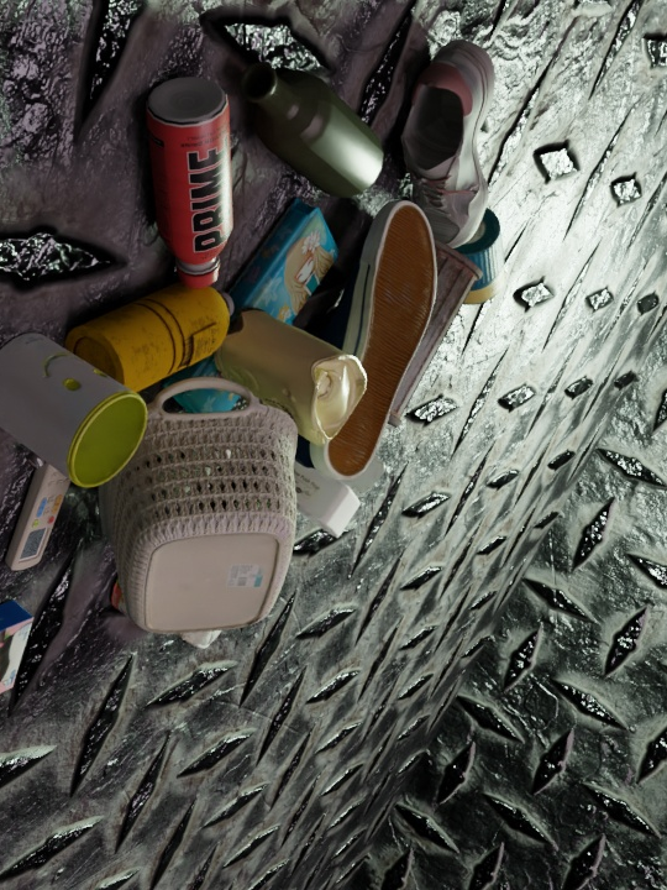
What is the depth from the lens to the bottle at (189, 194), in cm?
90.4
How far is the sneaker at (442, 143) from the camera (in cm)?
118.8
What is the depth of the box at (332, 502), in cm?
139.3
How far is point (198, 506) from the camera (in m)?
0.975
